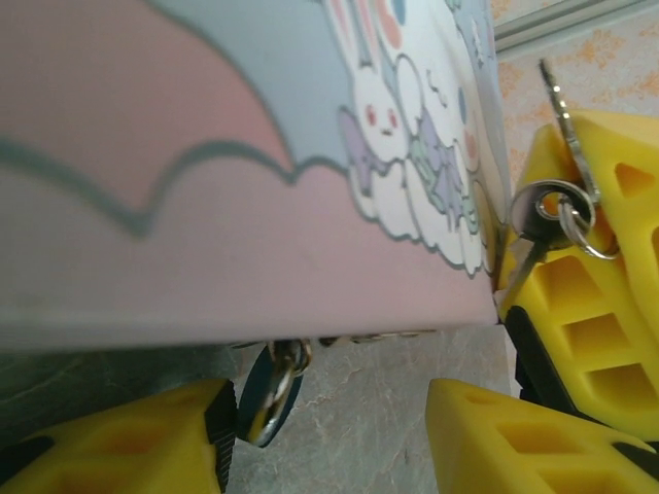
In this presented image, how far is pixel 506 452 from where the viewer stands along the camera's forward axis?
6.1 cm

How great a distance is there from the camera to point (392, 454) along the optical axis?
0.205 meters

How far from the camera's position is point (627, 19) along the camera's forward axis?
1.777ft

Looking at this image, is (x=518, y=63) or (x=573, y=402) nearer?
(x=573, y=402)

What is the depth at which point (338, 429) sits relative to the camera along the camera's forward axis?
0.165 metres

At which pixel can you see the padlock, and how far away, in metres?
(270,396), 0.089 metres

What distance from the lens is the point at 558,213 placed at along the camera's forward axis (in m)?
0.077

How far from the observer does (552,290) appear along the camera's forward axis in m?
0.085

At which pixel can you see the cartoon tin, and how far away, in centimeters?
[205, 154], 3.5 centimeters

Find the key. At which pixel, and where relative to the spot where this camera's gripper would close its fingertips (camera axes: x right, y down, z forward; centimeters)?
(534, 217), offset (3.9, -4.1, -1.7)

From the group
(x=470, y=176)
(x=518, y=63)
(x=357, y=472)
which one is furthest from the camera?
(x=518, y=63)

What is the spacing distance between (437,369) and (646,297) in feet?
0.728

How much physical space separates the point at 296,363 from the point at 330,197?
5.4 centimetres

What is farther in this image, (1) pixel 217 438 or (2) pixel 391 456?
(2) pixel 391 456

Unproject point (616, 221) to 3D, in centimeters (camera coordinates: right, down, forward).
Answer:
(5.0, -0.5, 6.9)

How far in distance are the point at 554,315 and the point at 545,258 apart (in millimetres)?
12

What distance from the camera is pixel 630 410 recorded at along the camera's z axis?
0.078 meters

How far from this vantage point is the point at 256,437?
9.1 centimetres

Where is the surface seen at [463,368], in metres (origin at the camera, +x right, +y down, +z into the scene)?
(0.117, 0.101, 0.337)

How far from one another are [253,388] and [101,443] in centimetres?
3.4

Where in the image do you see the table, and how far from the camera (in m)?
(412, 355), 0.244 m
